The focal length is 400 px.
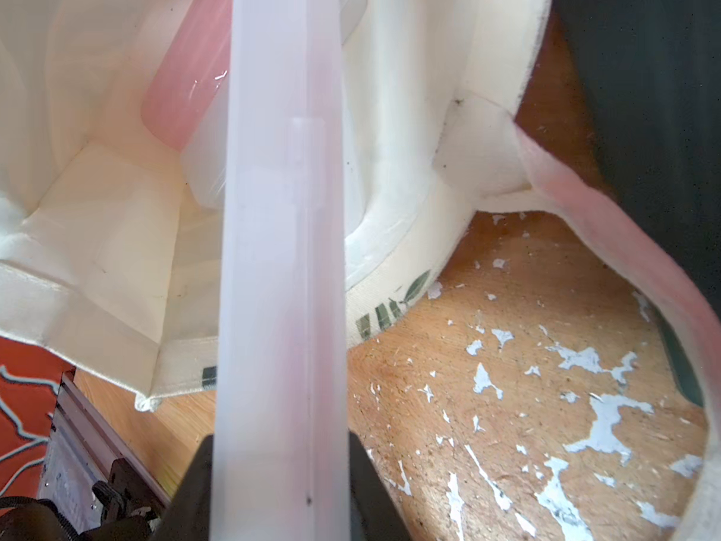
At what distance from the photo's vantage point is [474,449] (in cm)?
23.0

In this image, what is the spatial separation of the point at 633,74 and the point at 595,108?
17 mm

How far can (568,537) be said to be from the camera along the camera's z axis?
207 mm

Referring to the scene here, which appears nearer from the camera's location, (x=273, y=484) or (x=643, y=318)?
(x=273, y=484)

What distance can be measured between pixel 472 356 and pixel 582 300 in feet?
0.187

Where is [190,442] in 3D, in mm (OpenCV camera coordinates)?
(-155, 144, 352)

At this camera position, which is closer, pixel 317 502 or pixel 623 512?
pixel 317 502

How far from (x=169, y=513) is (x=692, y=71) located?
22.6cm

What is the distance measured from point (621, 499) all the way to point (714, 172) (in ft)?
0.416

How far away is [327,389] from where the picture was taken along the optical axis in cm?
9.0

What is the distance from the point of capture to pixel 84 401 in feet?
1.591

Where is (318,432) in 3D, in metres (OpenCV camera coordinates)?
(-0.010, 0.032, 0.088)

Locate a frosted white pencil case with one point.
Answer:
[280,250]

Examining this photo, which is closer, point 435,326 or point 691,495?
point 691,495

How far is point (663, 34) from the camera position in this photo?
0.185m

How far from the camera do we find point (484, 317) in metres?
0.234

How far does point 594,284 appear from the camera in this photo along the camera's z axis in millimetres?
210

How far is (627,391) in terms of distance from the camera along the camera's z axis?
0.201 metres
